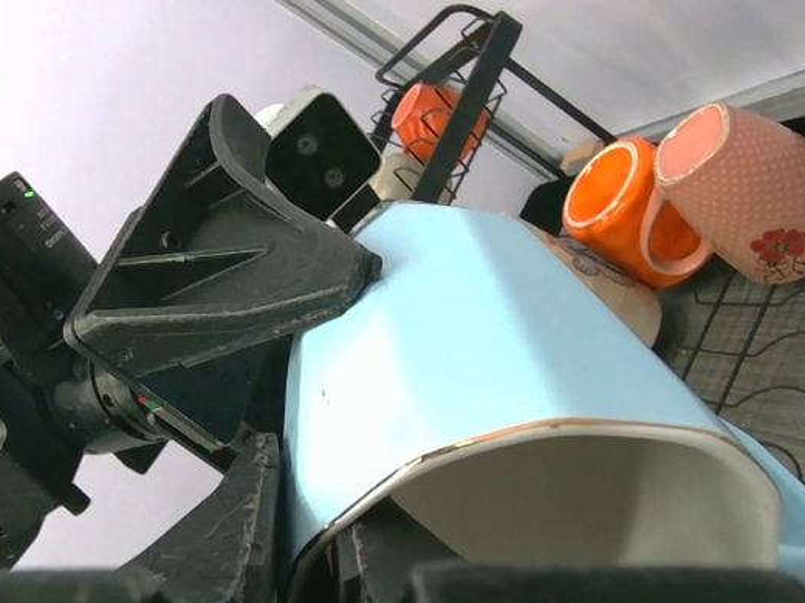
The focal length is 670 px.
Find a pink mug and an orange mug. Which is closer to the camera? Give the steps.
Pink mug: at (757, 186), depth ≈ 37.6 cm
Orange mug: at (620, 217), depth ≈ 46.4 cm
Depths: 37.6 < 46.4
Closer: pink mug
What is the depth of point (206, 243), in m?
0.195
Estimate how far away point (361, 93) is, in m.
0.771
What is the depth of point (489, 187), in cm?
83.8
